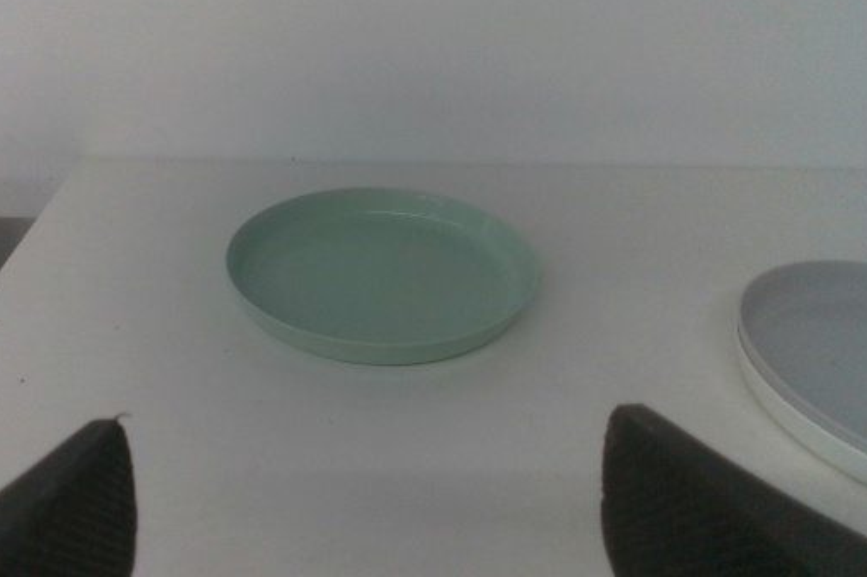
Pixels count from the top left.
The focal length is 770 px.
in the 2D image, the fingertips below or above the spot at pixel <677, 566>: above
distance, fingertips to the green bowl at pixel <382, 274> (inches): 14.2
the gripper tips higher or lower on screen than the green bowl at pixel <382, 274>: lower
